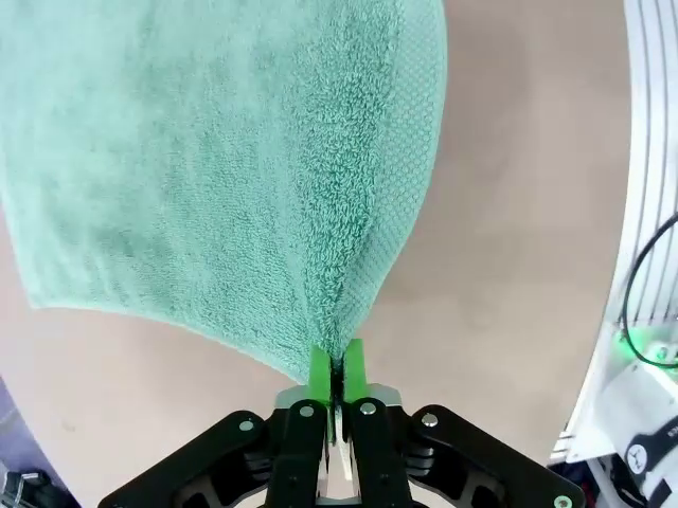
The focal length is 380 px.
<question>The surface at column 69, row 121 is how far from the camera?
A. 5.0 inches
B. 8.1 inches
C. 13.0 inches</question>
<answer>B</answer>
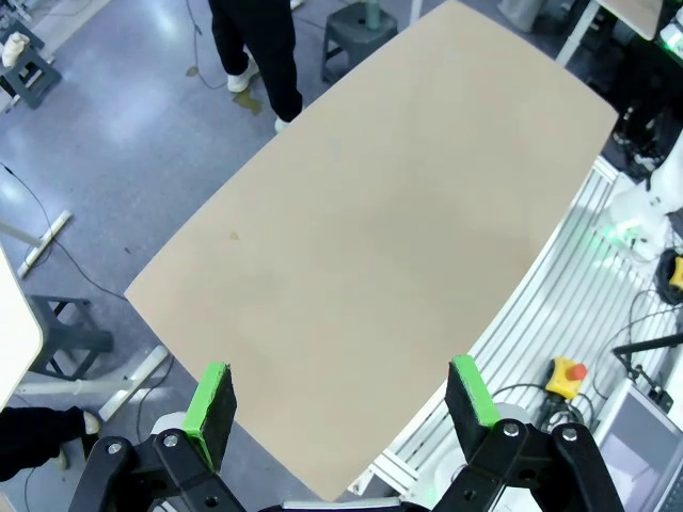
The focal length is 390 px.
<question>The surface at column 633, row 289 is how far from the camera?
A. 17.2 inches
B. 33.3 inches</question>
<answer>B</answer>
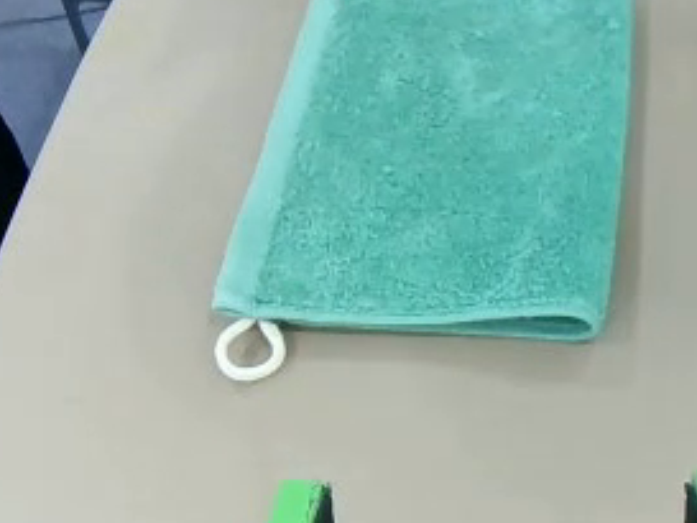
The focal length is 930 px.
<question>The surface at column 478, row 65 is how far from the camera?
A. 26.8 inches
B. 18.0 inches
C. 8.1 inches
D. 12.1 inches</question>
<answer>B</answer>
